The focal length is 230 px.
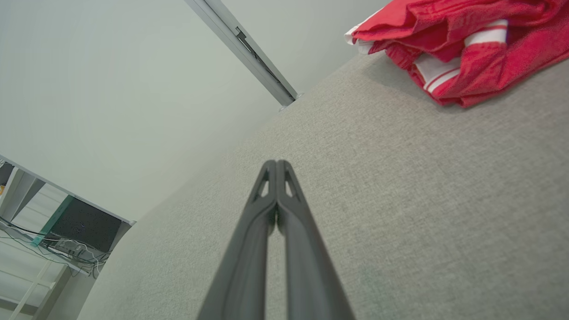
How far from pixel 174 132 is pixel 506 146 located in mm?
834

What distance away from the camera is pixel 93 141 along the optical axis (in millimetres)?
804

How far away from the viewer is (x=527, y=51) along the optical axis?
15.8 centimetres

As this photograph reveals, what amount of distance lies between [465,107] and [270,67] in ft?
1.821

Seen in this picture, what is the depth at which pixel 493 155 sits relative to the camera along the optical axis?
15.4 centimetres

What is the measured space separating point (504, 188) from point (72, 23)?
895 mm

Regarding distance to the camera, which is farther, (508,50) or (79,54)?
(79,54)

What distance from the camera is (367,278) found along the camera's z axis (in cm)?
16.1

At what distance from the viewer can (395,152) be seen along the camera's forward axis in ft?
0.667

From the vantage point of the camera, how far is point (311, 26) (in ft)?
1.925

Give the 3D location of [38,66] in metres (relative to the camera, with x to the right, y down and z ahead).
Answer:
(-0.733, -0.276, 0.622)

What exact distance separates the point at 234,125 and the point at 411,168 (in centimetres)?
66.4

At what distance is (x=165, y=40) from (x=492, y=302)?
75.7 centimetres

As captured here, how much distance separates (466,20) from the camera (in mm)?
154

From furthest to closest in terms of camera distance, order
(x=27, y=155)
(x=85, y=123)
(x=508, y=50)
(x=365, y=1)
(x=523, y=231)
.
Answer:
(x=27, y=155) > (x=85, y=123) > (x=365, y=1) > (x=508, y=50) > (x=523, y=231)

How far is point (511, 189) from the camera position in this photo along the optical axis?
0.138m

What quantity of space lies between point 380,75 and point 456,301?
0.247m

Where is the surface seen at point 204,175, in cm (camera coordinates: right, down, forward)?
(-16.5, 3.2, 47.0)

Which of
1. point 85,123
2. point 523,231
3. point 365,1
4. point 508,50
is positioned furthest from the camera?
point 85,123

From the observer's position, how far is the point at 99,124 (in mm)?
758

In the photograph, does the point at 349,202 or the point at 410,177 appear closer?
the point at 410,177

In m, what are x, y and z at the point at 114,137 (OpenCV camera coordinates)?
(-0.612, -0.083, 0.793)
